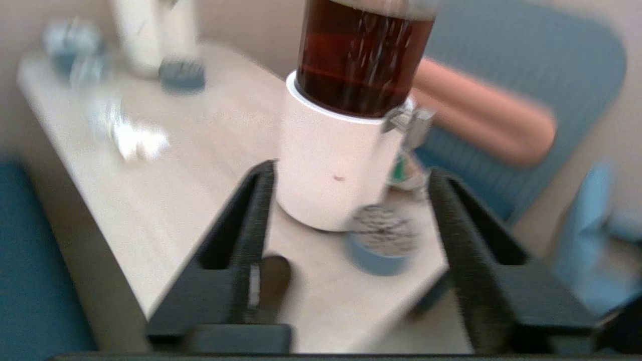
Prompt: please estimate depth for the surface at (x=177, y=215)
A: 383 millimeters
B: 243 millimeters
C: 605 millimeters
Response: C: 605 millimeters

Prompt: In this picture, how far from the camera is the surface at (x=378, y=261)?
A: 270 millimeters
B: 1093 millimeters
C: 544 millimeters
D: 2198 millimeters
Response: C: 544 millimeters

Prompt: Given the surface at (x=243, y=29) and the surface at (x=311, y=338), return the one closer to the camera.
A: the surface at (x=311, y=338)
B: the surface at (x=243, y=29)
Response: A: the surface at (x=311, y=338)

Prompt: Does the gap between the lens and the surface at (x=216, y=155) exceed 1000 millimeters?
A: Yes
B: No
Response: B: No

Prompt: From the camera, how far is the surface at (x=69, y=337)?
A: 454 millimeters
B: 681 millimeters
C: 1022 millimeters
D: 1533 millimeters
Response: B: 681 millimeters

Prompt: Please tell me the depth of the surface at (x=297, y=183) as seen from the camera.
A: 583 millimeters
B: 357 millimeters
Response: A: 583 millimeters

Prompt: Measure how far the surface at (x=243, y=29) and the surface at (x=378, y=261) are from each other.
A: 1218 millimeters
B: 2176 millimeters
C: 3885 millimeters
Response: A: 1218 millimeters

